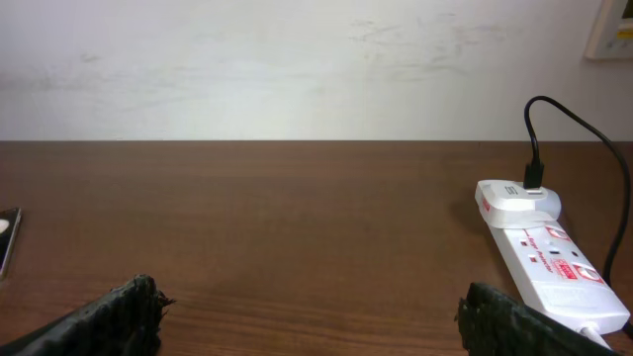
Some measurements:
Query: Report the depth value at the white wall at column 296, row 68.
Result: 57.8 cm
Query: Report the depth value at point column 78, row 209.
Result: 47.2 cm
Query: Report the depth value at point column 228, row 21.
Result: 55.6 cm
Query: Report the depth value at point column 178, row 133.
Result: 67.4 cm
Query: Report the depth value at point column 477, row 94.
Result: 55.3 cm
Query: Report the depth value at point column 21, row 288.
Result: 34.1 cm
